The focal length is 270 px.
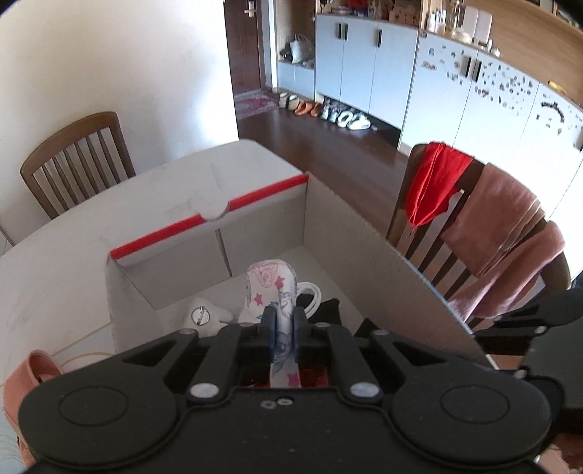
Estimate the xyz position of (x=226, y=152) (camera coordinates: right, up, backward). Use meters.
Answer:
(-0.118, 0.184, -0.492)

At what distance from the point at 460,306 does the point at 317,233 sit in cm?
46.5

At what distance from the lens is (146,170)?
110.7 cm

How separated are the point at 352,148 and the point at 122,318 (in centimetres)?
202.0

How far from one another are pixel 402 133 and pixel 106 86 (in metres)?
1.90

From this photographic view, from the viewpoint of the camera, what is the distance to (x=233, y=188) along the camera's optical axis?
1.384ft

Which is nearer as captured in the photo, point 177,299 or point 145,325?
point 145,325

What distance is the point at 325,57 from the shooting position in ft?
6.34

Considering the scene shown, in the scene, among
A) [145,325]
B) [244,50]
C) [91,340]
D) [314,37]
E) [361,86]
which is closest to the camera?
[145,325]

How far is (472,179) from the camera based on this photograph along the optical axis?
447 millimetres

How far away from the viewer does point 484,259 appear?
46.6cm

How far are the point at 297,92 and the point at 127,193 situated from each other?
2.61 meters

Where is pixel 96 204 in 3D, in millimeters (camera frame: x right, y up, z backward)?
(-358, 83, -415)

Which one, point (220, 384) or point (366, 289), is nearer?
point (220, 384)

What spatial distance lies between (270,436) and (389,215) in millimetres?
1535

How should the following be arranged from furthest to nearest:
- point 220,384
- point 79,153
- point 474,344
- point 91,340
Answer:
point 79,153
point 91,340
point 474,344
point 220,384

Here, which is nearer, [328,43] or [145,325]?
[145,325]

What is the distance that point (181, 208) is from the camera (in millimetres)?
396

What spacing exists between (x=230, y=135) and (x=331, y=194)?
1.20 m

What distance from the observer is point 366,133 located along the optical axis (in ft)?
6.83

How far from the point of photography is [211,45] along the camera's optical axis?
0.89 meters

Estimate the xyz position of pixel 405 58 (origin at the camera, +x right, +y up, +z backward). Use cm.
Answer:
(79.7, 128.1, -136.5)

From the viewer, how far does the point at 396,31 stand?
4.213 feet
